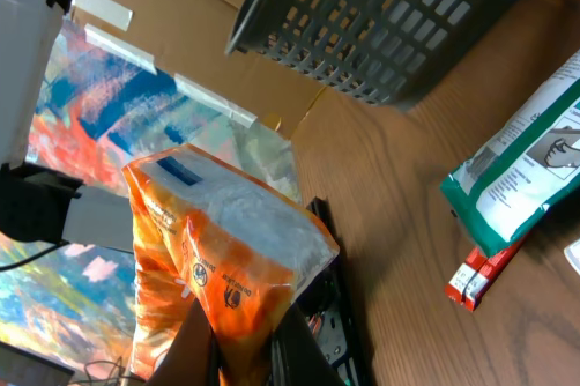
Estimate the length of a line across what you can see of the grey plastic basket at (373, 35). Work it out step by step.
True span ≈ 31.7 cm
Edge pixels: (230, 41), (475, 41)
Span in pixels = 475 - 230 = 245 px
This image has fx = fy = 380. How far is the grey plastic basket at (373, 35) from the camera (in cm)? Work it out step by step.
Depth = focal length * true span / span in pixels = 380 * 31.7 / 245 = 49.2 cm
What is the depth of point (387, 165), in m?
0.55
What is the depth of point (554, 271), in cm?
28.7
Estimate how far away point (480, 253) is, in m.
0.34
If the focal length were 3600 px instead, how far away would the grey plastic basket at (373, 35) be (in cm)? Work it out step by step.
Depth = focal length * true span / span in pixels = 3600 * 31.7 / 245 = 465.8 cm
